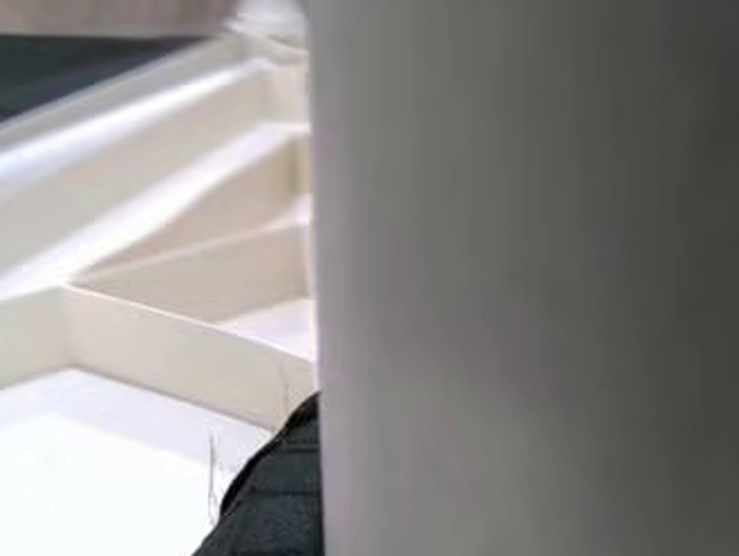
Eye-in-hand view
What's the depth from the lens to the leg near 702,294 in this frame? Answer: Maybe 4 centimetres.
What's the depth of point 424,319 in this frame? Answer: Maybe 5 centimetres.
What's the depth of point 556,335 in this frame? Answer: Maybe 5 centimetres.
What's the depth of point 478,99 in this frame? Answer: Maybe 5 centimetres.
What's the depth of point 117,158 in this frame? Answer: Maybe 34 centimetres.
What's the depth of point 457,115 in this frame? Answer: Maybe 5 centimetres.
